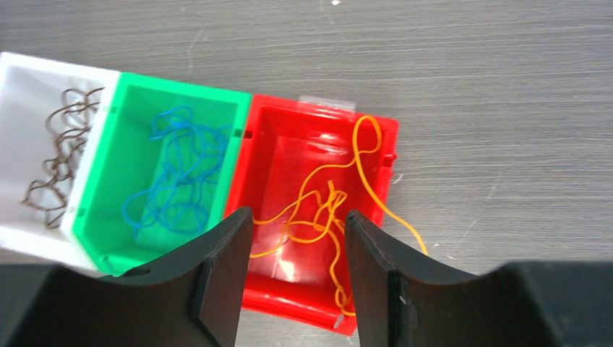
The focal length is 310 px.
(1) I'm checking: the red bin at pixel [303, 304] further than 200 millimeters from the camera?
Solution: Yes.
(2) I'm checking: the green bin at pixel [131, 95] further than 100 millimeters from the camera?
Solution: Yes.
(3) I'm checking: the white bin at pixel [22, 80] further than 700 millimeters from the camera?
Solution: No.
(4) I'm checking: the spot at pixel [597, 180] further than 140 millimeters from the camera?
Solution: Yes.
(5) I'm checking: the spot at pixel [238, 197] further than 400 millimeters from the camera?
Solution: No.
